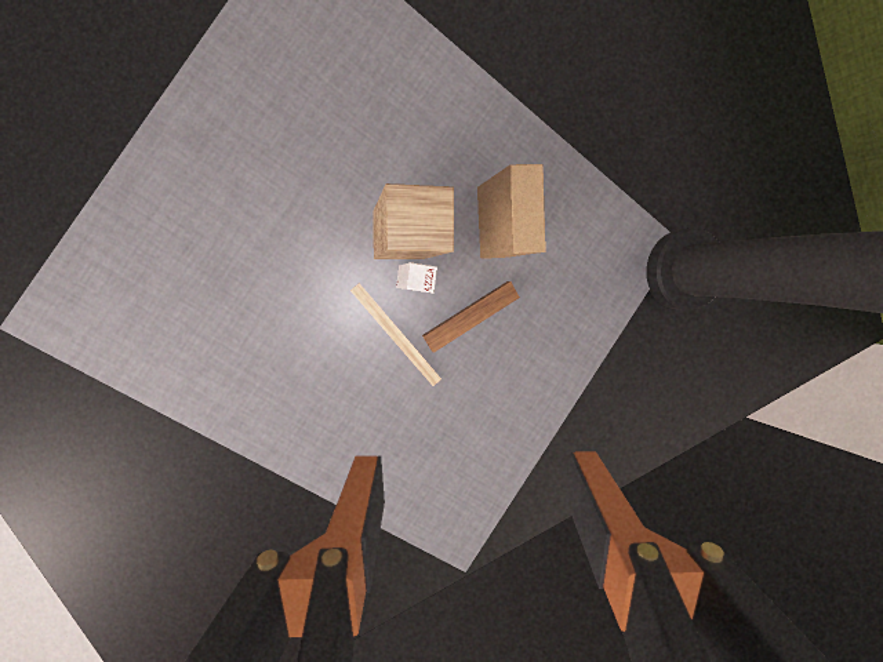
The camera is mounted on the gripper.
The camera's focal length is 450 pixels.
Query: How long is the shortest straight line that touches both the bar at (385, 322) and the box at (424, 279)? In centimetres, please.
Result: 2.5
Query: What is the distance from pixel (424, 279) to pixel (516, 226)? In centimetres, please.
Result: 8.7
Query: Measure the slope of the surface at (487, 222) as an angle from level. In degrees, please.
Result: 90
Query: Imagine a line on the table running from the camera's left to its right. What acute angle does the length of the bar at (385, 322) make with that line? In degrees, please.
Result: 50
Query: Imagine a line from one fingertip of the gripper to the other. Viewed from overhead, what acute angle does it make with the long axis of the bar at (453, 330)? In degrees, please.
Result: 30
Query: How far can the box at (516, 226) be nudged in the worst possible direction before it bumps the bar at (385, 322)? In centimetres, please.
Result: 11.0
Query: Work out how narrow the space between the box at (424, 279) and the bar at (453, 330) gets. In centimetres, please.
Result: 4.0
